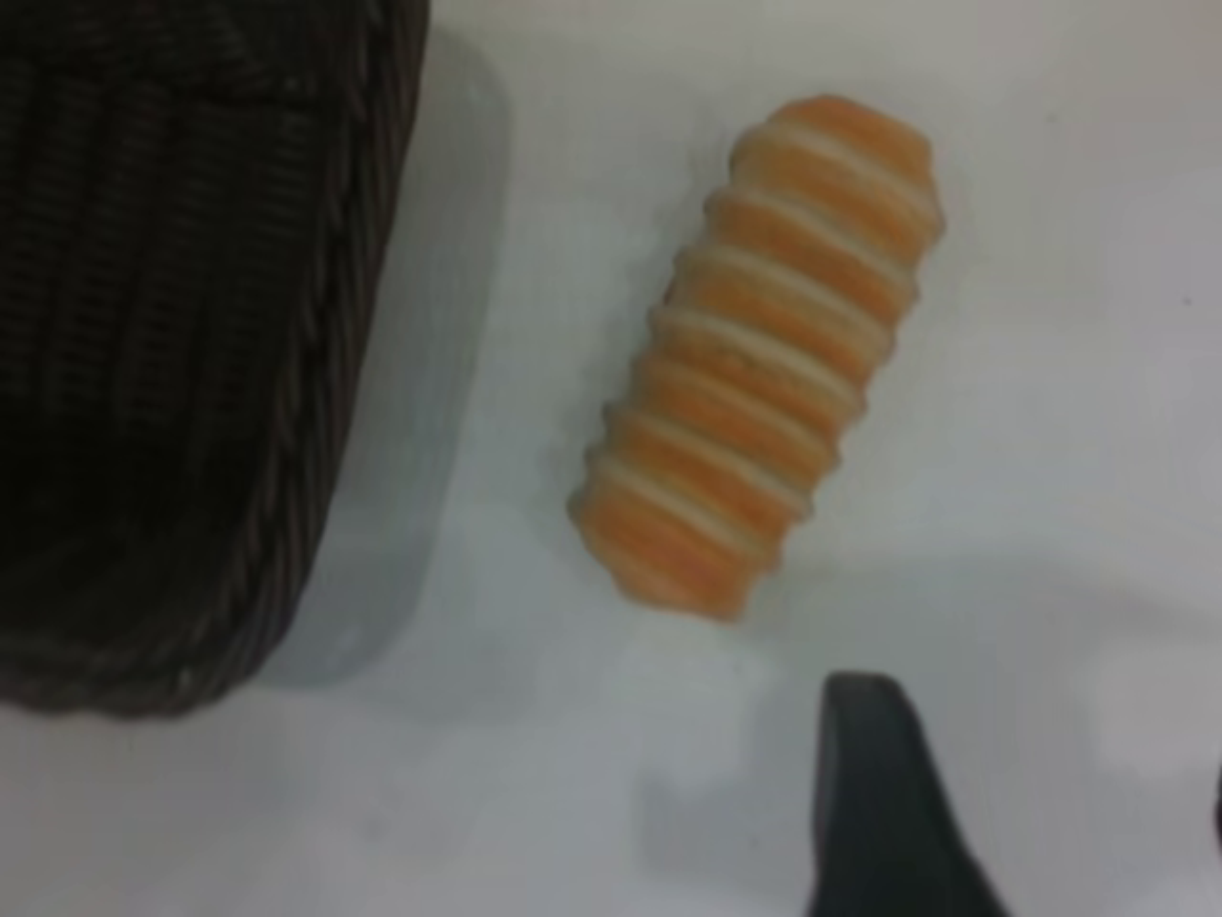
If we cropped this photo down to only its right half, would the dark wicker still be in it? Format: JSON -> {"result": "no"}
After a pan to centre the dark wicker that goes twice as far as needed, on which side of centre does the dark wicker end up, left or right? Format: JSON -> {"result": "right"}
